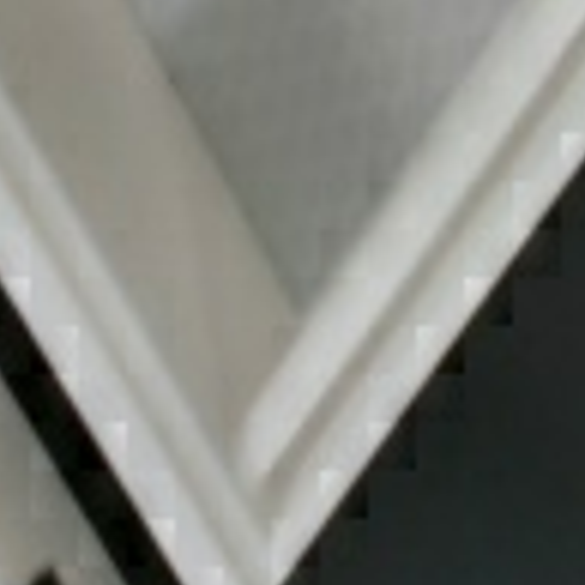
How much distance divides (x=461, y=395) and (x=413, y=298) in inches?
2.47

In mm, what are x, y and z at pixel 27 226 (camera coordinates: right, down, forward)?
(-37, -6, 142)

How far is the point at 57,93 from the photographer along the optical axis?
15.6 centimetres

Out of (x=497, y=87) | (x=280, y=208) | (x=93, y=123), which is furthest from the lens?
(x=280, y=208)

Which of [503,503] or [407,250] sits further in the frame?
[503,503]

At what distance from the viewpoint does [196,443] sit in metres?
0.150

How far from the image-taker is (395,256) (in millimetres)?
146

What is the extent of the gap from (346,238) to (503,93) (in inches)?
2.52

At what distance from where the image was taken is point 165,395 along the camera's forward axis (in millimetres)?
148

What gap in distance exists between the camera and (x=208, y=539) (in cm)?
14.9

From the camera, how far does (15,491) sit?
7.90 inches

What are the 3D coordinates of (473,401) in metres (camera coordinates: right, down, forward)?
(0.039, 0.013, 0.204)

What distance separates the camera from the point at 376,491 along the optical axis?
0.689 ft

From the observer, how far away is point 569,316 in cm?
19.8

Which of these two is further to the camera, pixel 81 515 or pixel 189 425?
pixel 81 515

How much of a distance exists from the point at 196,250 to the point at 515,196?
0.062 metres

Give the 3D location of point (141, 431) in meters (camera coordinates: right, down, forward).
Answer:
(-0.022, 0.011, 0.146)

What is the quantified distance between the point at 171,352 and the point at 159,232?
1.8 cm

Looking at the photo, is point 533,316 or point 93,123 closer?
point 93,123

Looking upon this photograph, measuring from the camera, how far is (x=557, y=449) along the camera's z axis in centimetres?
20.4

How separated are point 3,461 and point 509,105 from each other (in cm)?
11.3

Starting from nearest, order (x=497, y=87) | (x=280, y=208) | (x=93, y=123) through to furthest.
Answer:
(x=497, y=87)
(x=93, y=123)
(x=280, y=208)

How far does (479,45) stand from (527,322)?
3.6cm
